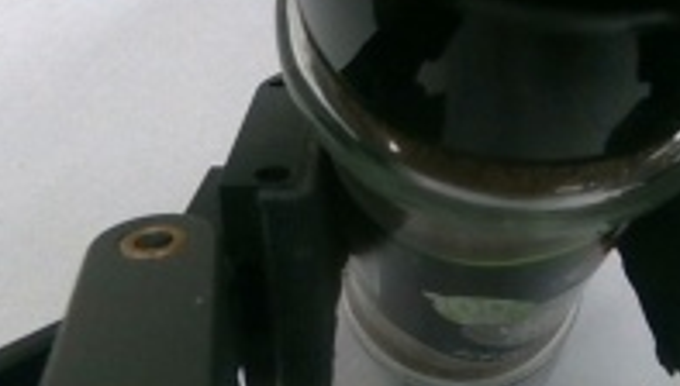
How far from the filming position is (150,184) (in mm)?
146

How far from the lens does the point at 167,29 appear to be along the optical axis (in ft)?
0.531

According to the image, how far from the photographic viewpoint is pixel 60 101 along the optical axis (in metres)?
0.155

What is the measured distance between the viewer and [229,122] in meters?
0.151

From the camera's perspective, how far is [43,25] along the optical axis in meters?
0.164

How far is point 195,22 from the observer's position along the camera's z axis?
6.39 inches

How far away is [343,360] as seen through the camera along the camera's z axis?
5.06 inches

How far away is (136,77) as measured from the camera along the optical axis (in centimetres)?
15.7

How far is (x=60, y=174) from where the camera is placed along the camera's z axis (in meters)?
0.148
